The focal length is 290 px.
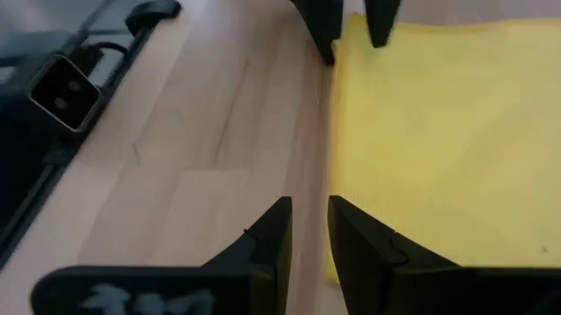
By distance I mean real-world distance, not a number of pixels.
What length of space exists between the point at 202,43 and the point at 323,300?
23.6 centimetres

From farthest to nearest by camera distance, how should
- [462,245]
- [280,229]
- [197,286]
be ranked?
[462,245] → [280,229] → [197,286]

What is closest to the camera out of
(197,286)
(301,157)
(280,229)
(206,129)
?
(197,286)

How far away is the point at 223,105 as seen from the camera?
0.710 ft

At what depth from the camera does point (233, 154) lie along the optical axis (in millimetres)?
191

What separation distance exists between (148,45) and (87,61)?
0.069 meters

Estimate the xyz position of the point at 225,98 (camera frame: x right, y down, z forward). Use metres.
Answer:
(-0.043, -0.046, 0.220)

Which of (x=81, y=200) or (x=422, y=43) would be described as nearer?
(x=81, y=200)

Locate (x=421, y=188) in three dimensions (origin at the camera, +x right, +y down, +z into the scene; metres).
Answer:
(0.079, 0.017, 0.159)

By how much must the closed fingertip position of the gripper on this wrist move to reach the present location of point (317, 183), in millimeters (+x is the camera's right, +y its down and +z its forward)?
(11, -3, 62)

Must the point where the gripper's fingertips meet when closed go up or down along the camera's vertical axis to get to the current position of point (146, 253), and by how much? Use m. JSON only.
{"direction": "down", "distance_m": 0.036}

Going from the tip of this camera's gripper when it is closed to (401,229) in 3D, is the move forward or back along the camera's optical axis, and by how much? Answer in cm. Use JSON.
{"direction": "forward", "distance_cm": 4.0}

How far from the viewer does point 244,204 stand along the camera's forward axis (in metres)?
0.170

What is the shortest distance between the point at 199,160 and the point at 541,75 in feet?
0.781

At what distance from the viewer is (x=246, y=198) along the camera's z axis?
6.76 inches

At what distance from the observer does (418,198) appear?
0.514 feet

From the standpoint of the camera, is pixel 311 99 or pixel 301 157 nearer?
pixel 301 157

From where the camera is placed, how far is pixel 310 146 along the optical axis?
0.609 feet

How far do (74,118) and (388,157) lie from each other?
217mm

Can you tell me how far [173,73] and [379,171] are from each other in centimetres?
18.7

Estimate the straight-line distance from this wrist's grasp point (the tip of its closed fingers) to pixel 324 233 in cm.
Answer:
5.2

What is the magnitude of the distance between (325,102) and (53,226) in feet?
0.649

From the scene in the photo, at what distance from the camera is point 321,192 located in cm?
16.7

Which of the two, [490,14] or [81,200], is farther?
[490,14]

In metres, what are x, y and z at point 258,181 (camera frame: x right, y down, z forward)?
(-0.014, 0.014, 0.177)

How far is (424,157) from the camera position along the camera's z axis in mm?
170

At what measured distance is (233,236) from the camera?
0.160 meters
